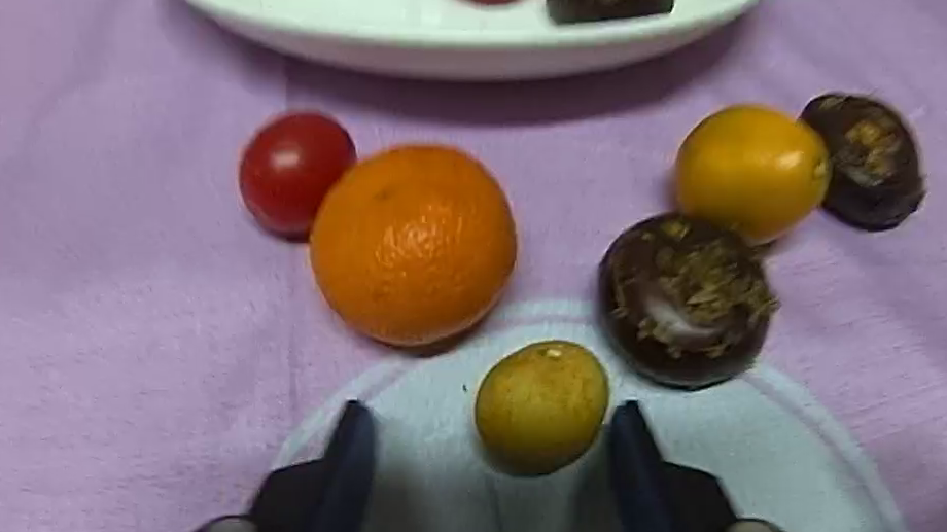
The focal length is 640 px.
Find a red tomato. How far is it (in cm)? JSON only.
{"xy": [295, 174], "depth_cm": 14.2}
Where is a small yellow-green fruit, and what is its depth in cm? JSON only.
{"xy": [542, 405], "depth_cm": 11.5}
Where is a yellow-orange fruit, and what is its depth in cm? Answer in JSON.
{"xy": [753, 174], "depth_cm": 14.2}
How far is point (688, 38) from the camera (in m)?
0.174
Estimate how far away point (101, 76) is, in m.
0.190
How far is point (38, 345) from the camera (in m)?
0.132
